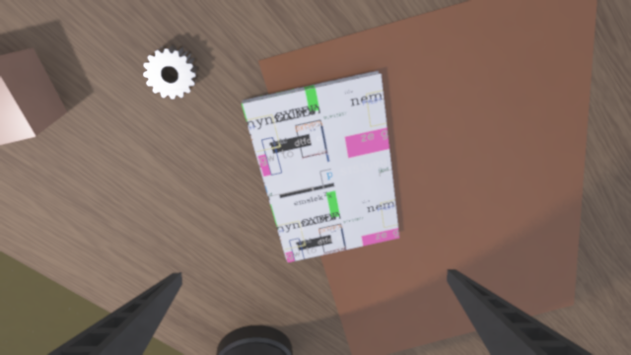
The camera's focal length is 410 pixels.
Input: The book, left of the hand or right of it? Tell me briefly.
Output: Measured against the claw, the book lies right.
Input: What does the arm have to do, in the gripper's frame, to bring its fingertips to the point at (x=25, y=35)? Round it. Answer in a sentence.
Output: Seen from the gripper's frame, the fingertips reach the point at (x=25, y=35) by moving 22 centimetres left, 11 centimetres up and 18 centimetres forward.
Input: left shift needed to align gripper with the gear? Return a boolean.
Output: true
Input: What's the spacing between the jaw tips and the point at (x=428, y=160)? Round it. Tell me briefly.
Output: The point at (x=428, y=160) sits 27 centimetres from the gripper's fingertips.
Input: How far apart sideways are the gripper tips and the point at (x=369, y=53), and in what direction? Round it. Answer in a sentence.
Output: Taken left-right from the claw, the point at (x=369, y=53) is located 5 centimetres right.
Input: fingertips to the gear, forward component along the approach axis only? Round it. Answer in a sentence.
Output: Depth-wise, along the approach, the gear lies in front of the fingers by 19 centimetres.
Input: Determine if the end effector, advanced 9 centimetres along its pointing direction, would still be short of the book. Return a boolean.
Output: true
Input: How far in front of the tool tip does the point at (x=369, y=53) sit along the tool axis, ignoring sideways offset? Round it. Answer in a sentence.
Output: Along the gripper's pointing direction, the point at (x=369, y=53) lies ahead of the fingertips by 21 centimetres.
